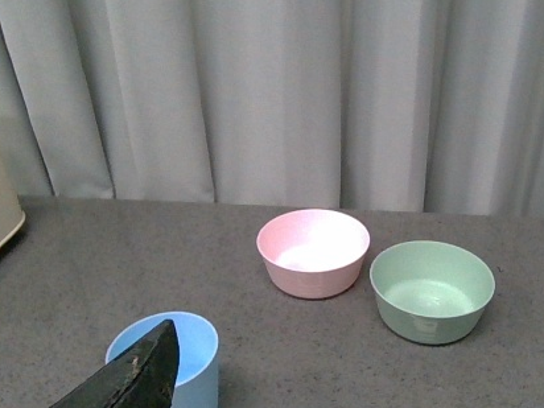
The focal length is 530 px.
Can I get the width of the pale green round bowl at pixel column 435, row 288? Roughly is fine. 11 cm
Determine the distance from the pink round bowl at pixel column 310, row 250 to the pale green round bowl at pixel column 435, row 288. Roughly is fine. 15 cm
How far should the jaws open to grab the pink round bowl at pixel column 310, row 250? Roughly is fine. 11 cm
